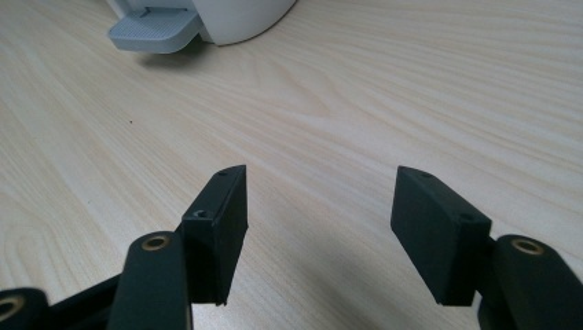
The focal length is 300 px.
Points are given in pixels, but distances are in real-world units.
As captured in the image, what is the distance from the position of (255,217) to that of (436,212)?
0.092 metres

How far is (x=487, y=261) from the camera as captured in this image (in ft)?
0.217

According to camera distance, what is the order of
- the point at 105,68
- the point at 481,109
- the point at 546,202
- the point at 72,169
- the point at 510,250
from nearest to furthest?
1. the point at 510,250
2. the point at 546,202
3. the point at 481,109
4. the point at 72,169
5. the point at 105,68

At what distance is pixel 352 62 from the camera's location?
0.642ft

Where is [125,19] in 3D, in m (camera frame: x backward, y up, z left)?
(-0.224, 0.109, 0.125)

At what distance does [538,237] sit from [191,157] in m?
0.172

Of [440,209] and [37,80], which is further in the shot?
[37,80]

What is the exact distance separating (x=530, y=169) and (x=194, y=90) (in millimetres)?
201

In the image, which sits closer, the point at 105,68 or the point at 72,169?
the point at 72,169

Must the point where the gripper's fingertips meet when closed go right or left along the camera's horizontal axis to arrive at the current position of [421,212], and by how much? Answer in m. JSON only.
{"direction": "right", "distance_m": 0.027}

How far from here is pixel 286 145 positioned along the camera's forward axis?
0.554 ft

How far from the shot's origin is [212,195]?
0.079 m

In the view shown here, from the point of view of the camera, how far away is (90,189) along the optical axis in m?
0.179

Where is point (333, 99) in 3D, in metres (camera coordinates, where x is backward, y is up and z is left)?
(-0.181, 0.039, -0.026)

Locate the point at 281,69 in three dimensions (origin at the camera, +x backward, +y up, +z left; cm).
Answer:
(-20.6, 6.6, 0.7)

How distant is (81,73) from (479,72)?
0.299 metres

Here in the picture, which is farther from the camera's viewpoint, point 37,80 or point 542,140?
point 37,80

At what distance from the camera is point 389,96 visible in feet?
0.570

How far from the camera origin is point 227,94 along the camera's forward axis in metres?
0.202

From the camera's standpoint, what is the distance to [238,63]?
218 mm

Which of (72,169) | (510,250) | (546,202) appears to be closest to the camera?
(510,250)

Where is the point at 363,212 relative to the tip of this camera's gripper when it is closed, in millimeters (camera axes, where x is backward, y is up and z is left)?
(-26, -16, -25)

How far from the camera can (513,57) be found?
6.79 inches

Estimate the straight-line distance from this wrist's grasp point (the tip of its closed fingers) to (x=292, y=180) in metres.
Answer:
0.044

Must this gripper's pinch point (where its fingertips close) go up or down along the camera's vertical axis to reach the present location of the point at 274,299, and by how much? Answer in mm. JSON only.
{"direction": "down", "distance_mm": 50}

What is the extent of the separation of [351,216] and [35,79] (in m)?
0.300

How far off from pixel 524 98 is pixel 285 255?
14.8 cm
